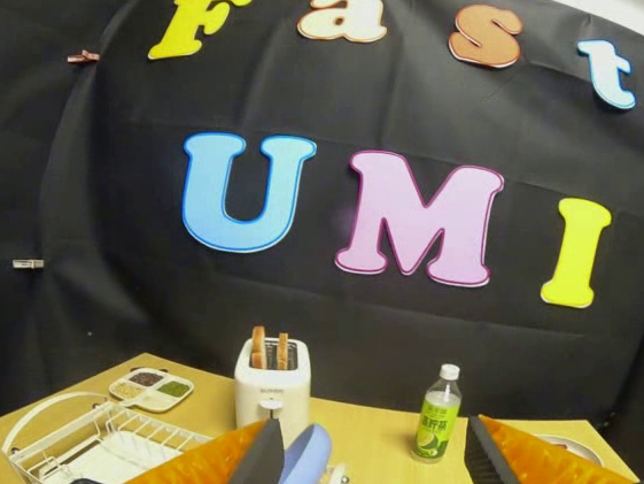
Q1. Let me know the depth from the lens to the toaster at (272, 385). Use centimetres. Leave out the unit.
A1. 52

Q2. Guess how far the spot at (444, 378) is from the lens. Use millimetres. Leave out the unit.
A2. 521

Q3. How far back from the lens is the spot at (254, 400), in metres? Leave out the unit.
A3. 0.51

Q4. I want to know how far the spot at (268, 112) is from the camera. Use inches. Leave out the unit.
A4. 33

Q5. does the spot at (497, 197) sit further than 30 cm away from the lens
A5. Yep

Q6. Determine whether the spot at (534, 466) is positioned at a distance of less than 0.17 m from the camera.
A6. Yep

